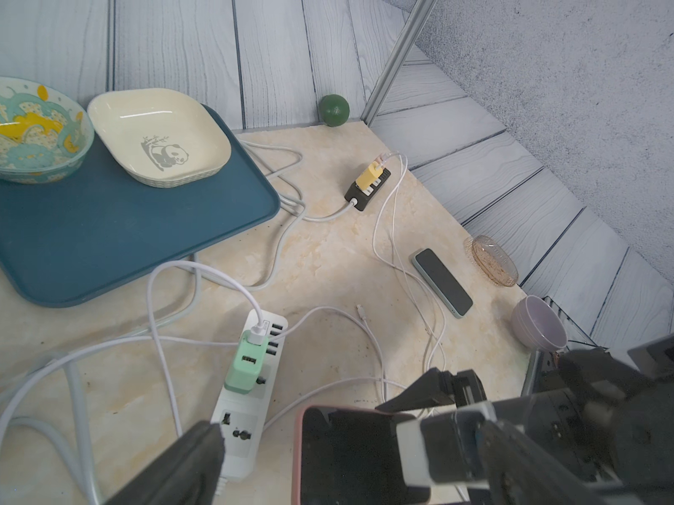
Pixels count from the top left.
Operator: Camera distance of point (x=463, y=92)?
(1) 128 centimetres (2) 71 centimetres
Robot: (2) 71 centimetres
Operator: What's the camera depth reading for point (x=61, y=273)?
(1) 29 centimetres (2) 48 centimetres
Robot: (1) 29 centimetres
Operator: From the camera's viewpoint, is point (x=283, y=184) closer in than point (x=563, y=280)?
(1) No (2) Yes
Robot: (2) Yes
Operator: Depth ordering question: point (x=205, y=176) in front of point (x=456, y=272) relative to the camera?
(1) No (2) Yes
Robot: (2) Yes
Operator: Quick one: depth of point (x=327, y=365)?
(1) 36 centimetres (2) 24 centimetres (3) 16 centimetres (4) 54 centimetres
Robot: (1) 36 centimetres
